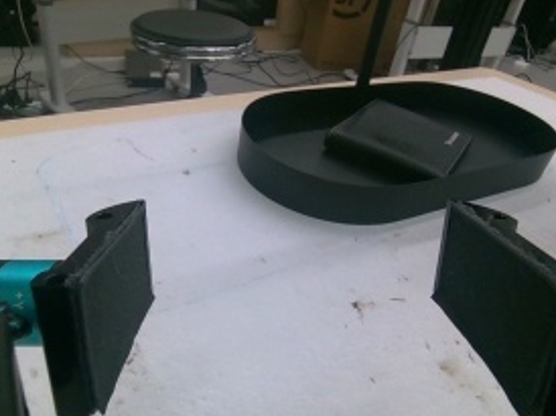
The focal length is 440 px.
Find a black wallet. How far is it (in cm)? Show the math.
Position in the image: (388, 139)
Endpoints: (341, 122), (457, 161)
Apparent size = √((457 - 341)² + (161 - 122)²) = 122 px
True size ≈ 9.8 cm
Depth = focal length · true size / apparent size = 440 · 9.8 / 122 = 35.3 cm
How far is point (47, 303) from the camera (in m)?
0.070
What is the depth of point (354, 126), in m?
0.368
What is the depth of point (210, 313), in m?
0.216
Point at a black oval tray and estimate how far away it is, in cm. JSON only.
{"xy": [331, 189], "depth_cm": 27.5}
